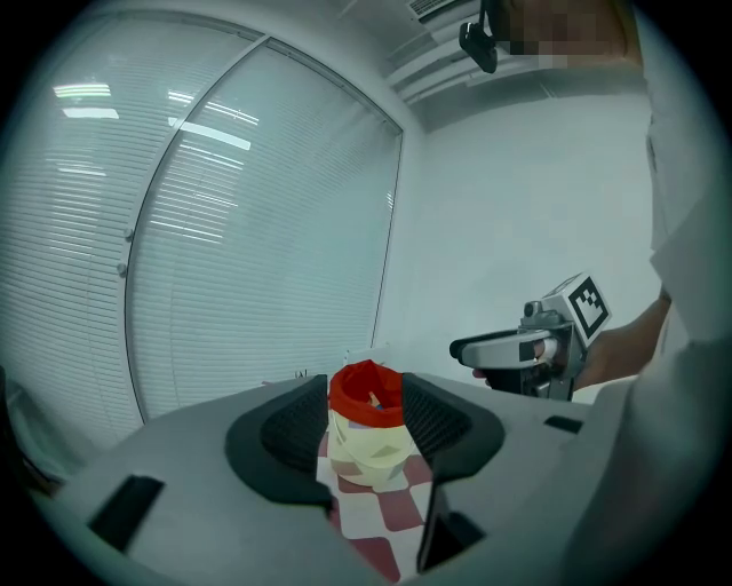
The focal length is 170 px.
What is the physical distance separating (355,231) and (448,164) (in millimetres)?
910

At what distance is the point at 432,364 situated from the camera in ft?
3.133

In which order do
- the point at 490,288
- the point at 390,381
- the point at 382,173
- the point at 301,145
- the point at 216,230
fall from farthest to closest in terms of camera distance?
the point at 382,173
the point at 490,288
the point at 301,145
the point at 216,230
the point at 390,381

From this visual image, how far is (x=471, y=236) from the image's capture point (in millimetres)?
882

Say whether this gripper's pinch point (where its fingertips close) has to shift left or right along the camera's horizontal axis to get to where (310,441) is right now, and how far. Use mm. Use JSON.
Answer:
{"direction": "left", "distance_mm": 37}

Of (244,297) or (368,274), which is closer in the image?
(244,297)

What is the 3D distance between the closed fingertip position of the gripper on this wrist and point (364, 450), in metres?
0.243

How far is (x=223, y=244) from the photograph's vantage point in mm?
482

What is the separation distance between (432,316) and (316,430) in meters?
1.024

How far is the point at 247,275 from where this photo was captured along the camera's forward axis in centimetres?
54.9

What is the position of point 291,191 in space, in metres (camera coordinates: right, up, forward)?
(-0.311, 0.413, 0.615)

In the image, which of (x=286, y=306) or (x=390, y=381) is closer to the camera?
(x=390, y=381)

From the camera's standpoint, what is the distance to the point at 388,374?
1.271 ft

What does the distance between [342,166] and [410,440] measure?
41.60 inches

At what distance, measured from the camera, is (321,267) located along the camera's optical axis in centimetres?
74.5

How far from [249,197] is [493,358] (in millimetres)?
791

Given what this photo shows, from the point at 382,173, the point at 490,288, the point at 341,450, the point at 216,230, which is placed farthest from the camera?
the point at 382,173

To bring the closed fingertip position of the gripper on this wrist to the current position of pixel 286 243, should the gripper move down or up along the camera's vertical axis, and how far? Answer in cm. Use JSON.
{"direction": "up", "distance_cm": 24.9}

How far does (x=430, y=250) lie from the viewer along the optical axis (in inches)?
41.65

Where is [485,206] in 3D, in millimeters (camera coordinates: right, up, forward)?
(688, 501, 829)

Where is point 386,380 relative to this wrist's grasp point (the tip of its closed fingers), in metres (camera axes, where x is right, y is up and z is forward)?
(0.036, -0.154, 0.269)

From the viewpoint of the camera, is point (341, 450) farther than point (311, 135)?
No

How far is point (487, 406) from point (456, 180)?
52.47 inches

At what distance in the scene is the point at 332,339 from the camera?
0.808 metres

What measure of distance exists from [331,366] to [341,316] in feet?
0.851

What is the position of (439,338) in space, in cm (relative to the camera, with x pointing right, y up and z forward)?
(42.6, -26.9, 95.3)

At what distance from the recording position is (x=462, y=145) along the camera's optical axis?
0.934 metres
